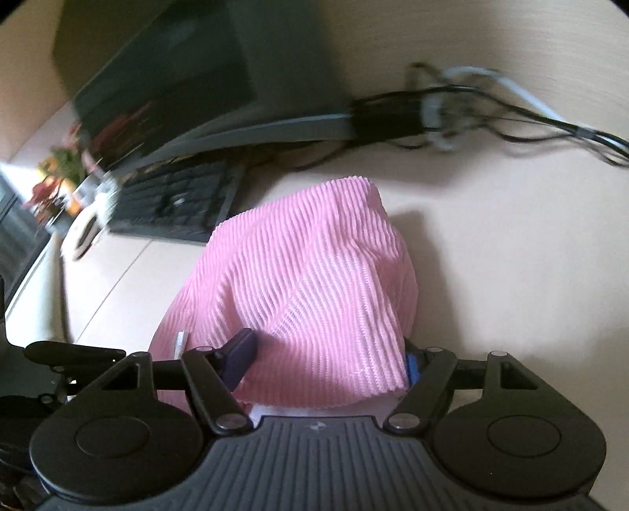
**Question:** closer one? the surface at <186, 342> / the surface at <104, 205>
**Answer:** the surface at <186, 342>

**Question:** The surface at <487, 291> and the surface at <186, 342>: distance?
**Answer:** 18.5 centimetres

**Question:** I'm trying to tell which is farther from the camera, the surface at <473, 327> or the surface at <388, 503>.
**Answer:** the surface at <473, 327>

**Question:** How do the surface at <212, 98> and the surface at <212, 165> compare, which is closer to the camera?
**Answer:** the surface at <212, 98>

**Question:** Along the viewing direction, how far away is the surface at <487, 291>?
**Answer:** 16.3 centimetres

**Question:** Judging from the image, how far is the surface at <104, 205> from the surface at <212, 98>?
**Answer:** 55.6 centimetres

